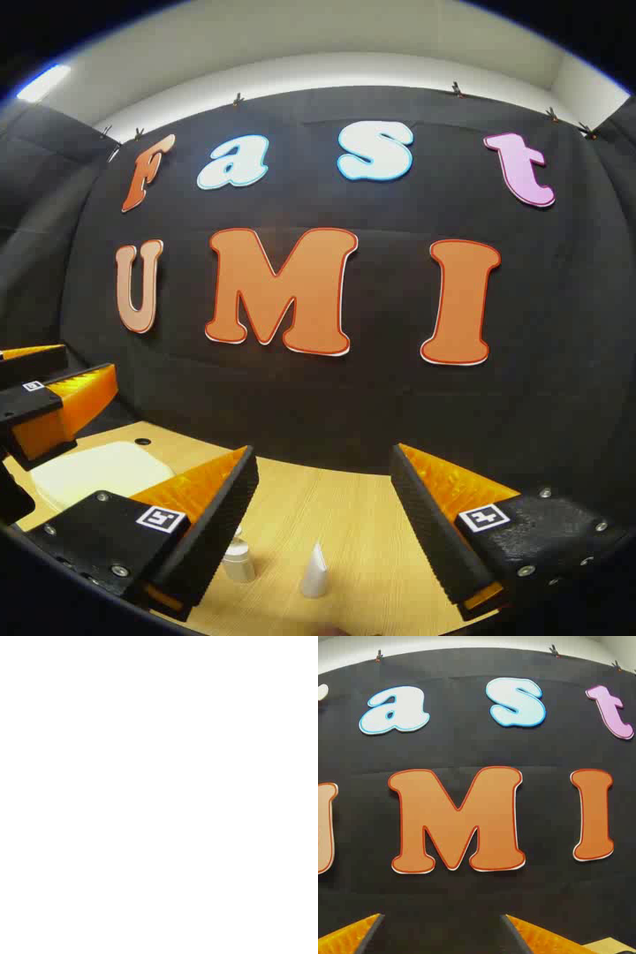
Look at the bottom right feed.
> Which is more close to camera, pixel (375, 888) or pixel (633, 788)?
a. pixel (633, 788) b. pixel (375, 888)
b
> Tell me the distance from the viewpoint to pixel (394, 782).
a. 102.2 centimetres b. 60.5 centimetres
b
> So which is further, pixel (567, 692) or pixel (320, 894)?
a. pixel (567, 692) b. pixel (320, 894)
a
> Camera-to-pixel (560, 920) range?
a. 60.2 centimetres b. 209.5 centimetres c. 112.3 centimetres d. 32.3 centimetres
a
> I need the actual distance from pixel (567, 692) to pixel (394, 782), not the on-screen one.
a. 73.0 centimetres b. 144.8 centimetres
a
> Depth to pixel (335, 940), please.
a. 4.8 centimetres b. 3.1 centimetres c. 7.5 centimetres
c
